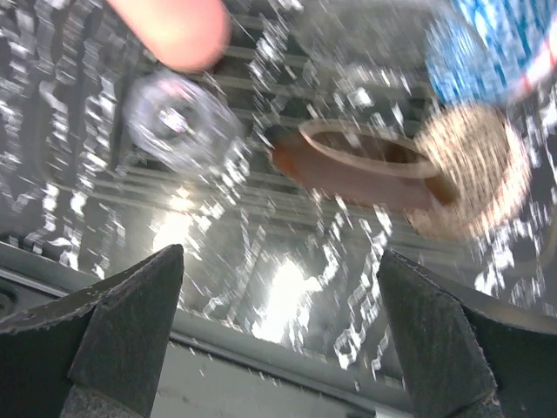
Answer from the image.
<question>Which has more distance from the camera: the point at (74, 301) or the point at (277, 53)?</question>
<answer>the point at (277, 53)</answer>
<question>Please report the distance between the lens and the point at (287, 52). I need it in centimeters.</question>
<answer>36.4 centimeters</answer>
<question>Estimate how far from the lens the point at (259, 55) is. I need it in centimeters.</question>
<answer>36.6 centimeters</answer>
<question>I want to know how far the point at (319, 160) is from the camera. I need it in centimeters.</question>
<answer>24.3 centimeters</answer>
